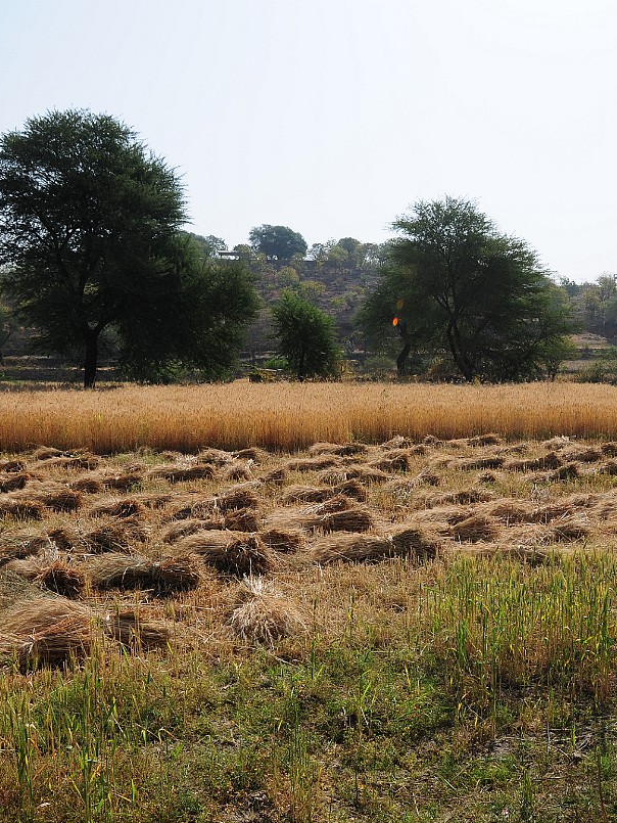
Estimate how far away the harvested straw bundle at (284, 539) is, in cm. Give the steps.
Endpoints: (260, 538), (304, 543)
Actual span ≈ 37.8 cm
Span in pixels = √((304 − 260)² + (543 − 538)²) = 44 px
Focal length ≈ 680 px
Depth = focal length × actual span / span in pixels = 680 × 37.8 / 44 = 584.2 cm
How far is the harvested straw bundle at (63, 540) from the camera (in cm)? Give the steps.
Endpoints: (48, 537), (79, 537)
Actual span ≈ 26.0 cm
Span in pixels = 79 − 48 = 31 px
Depth = focal length × actual span / span in pixels = 680 × 26.0 / 31 = 570.3 cm
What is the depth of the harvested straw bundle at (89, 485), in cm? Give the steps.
Endpoints: (70, 485), (103, 485)
Actual span ≈ 38.7 cm
Span in pixels = 103 − 70 = 33 px
Depth = focal length × actual span / span in pixels = 680 × 38.7 / 33 = 797.5 cm
